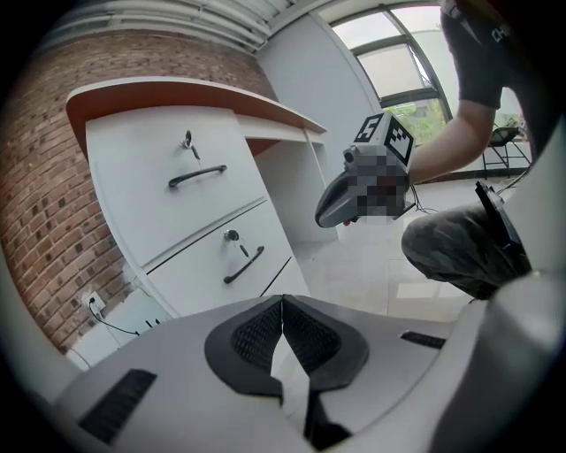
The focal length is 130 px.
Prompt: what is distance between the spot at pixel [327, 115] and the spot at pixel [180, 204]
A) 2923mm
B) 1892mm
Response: B)

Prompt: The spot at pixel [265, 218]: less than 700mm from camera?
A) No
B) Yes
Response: B)

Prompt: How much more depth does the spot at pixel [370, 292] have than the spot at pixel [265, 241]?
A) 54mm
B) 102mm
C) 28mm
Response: B)

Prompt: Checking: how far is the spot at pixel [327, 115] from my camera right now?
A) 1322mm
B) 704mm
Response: A)

